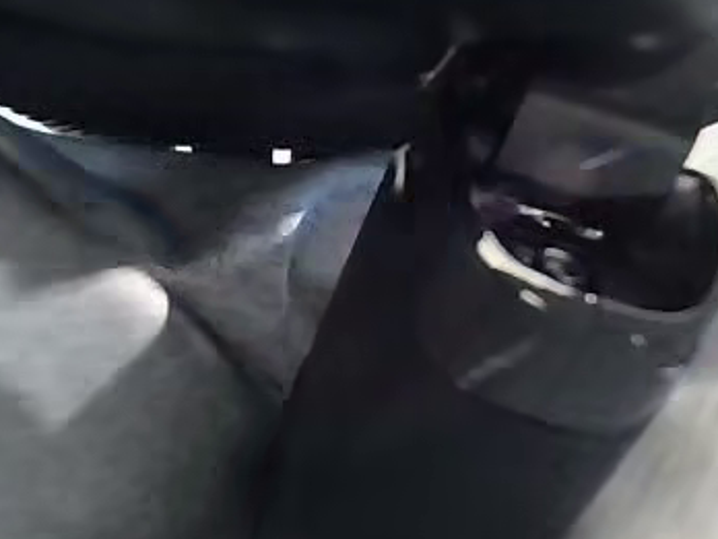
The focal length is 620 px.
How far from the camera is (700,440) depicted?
0.077 metres

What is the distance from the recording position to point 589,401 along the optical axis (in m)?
0.056

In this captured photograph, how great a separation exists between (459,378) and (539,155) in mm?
21

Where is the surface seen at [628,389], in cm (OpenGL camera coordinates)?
(2.3, -1.0, -5.5)

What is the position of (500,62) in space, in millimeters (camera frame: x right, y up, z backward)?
(12, 18, -55)

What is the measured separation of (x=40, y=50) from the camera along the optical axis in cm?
5.1

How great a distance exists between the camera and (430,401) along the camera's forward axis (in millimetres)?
59

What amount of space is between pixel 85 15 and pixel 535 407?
0.162ft

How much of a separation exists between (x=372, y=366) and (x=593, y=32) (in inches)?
1.37

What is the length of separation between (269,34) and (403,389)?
34 millimetres

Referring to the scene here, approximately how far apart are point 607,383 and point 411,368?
0.017 metres

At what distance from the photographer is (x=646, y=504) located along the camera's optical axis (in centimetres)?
7.6

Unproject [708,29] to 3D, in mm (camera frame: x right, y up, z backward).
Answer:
(28, 19, -53)

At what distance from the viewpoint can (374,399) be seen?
0.062 m

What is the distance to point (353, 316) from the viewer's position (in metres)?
0.064

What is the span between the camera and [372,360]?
6.2cm

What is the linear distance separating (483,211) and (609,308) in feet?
0.042

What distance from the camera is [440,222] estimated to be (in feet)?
0.179
